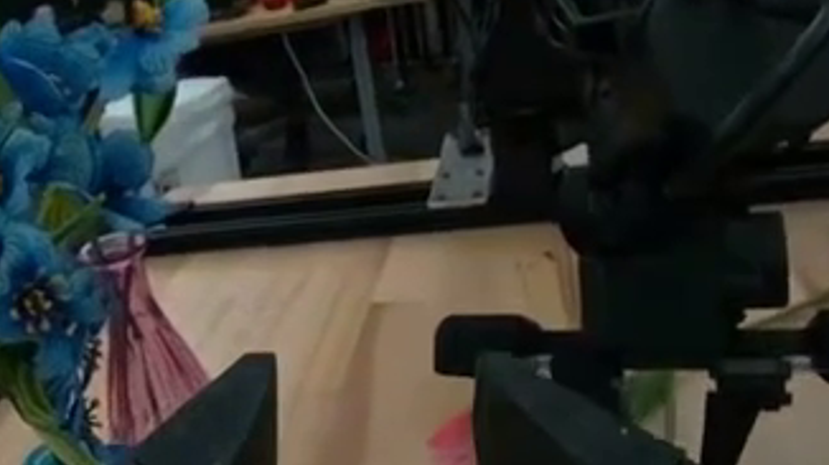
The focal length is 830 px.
The left/right gap between the gripper fingers and the red vase measures 93 millimetres left.
The remaining forward travel before the fingers are even with the red vase is 277 millimetres.
